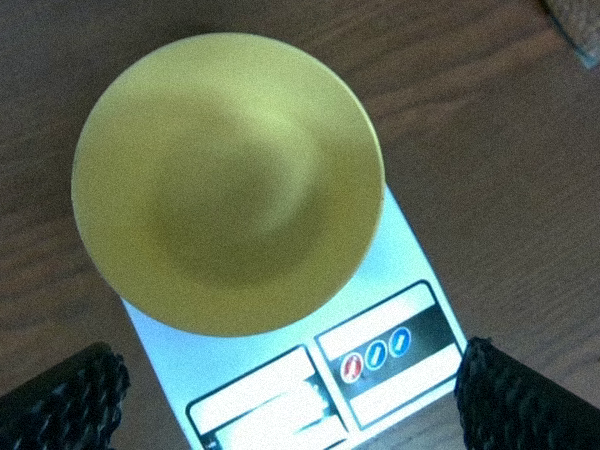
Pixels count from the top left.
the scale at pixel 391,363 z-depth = 21.3 centimeters
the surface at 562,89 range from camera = 26.4 centimeters
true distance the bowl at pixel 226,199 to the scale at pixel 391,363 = 12.0 centimeters
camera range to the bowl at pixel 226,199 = 19.5 centimeters
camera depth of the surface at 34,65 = 24.1 centimeters
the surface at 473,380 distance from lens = 9.2 centimeters
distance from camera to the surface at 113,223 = 16.3 centimeters
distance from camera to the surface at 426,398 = 21.5 centimeters
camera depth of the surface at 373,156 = 16.0 centimeters
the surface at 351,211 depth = 17.6 centimeters
